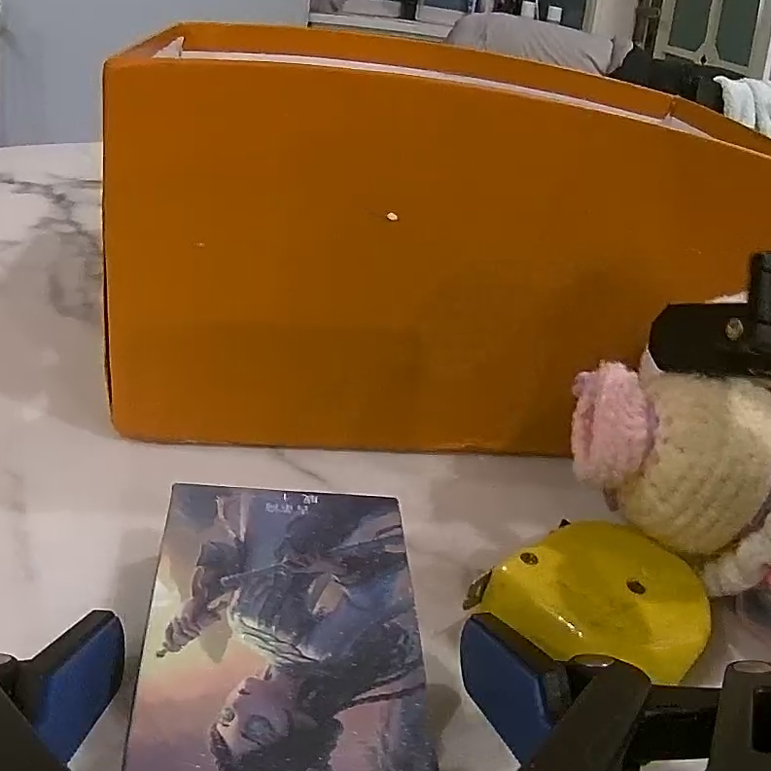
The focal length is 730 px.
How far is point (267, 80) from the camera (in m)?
0.14
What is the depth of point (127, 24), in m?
1.36
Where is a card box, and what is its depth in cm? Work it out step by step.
Location: (286, 649)
Endpoints: (141, 652), (424, 663)
Span in the image = sqrt((424 - 141)^2 + (663 - 652)^2) = 283 px
Actual span ≈ 4.9 cm
Depth = focal length * actual span / span in the image = 730 * 4.9 / 283 = 12.6 cm
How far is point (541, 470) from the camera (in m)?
0.21
